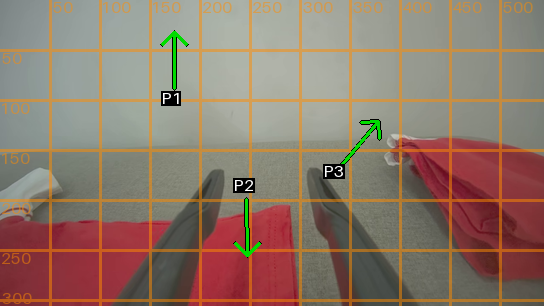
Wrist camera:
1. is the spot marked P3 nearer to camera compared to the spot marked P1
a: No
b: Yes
a: No
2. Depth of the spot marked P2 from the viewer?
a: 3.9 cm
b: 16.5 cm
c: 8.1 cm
b: 16.5 cm
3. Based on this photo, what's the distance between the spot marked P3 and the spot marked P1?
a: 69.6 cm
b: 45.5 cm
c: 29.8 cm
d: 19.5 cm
b: 45.5 cm
